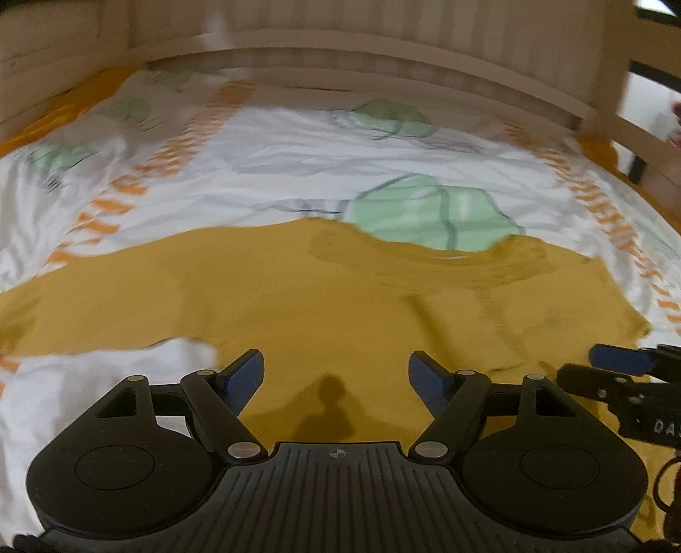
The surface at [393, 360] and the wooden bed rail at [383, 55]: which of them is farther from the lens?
wooden bed rail at [383, 55]
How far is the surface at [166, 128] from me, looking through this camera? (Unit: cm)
54
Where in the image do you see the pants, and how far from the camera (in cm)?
Not in frame
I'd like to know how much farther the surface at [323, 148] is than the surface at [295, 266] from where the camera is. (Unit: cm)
23
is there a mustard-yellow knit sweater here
Yes
